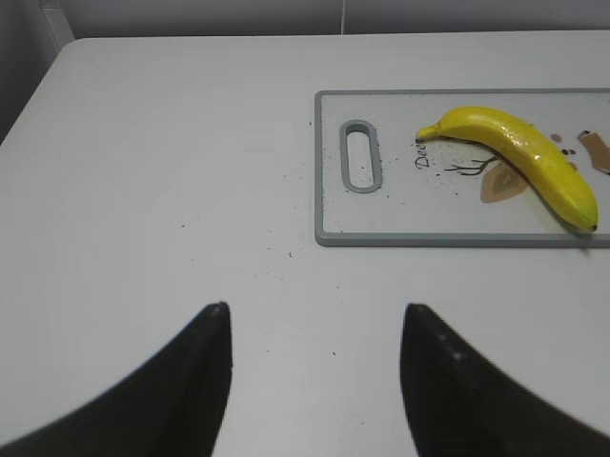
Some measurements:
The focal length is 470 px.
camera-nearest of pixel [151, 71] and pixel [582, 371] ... pixel [582, 371]
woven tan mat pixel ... Not in frame.
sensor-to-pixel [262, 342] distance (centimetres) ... 36.1
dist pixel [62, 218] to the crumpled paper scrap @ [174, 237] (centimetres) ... No crumpled paper scrap in view.
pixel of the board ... [334, 171]
